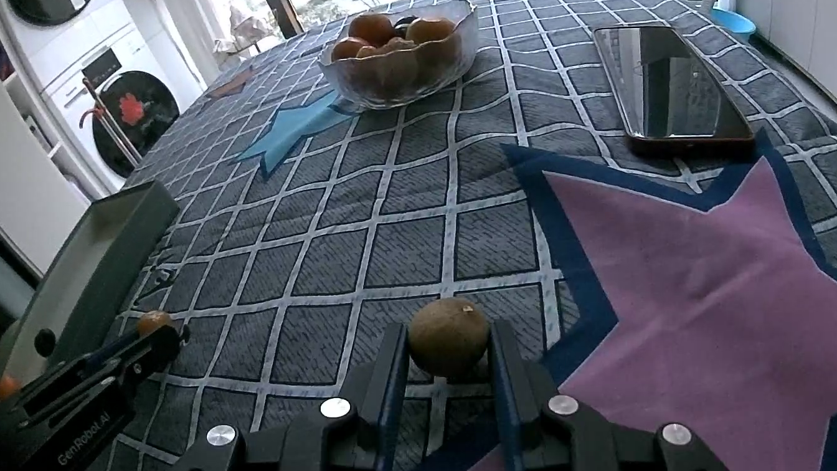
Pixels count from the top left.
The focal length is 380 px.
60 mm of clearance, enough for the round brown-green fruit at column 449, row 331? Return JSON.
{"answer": true}

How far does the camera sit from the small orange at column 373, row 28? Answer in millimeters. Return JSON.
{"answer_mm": 269}

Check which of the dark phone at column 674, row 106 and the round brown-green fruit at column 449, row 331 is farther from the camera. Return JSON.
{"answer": "dark phone"}

